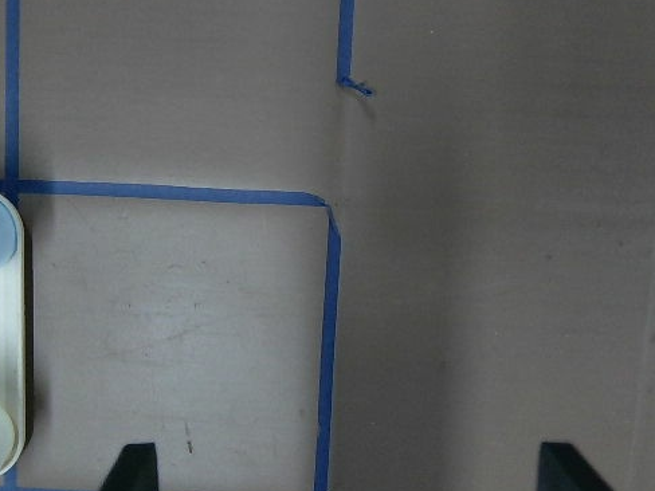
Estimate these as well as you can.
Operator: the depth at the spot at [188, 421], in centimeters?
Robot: About 47.6cm.
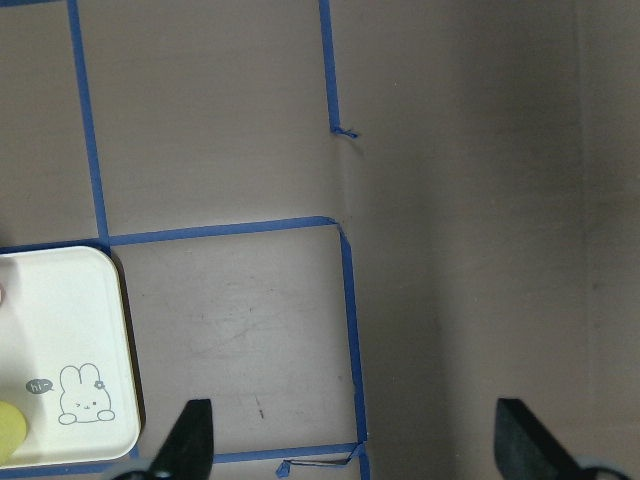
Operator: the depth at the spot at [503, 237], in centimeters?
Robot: About 46.1cm.
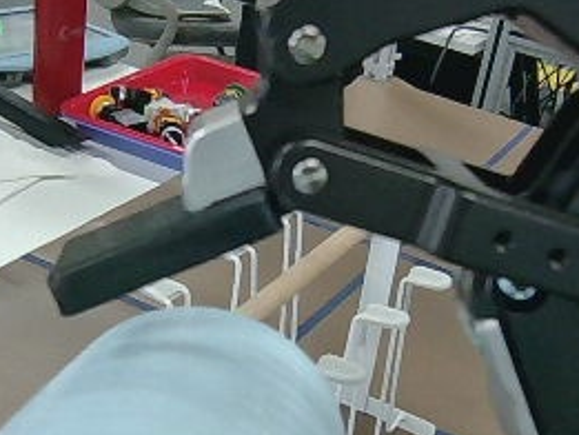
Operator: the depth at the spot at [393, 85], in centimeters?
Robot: About 140.5cm.
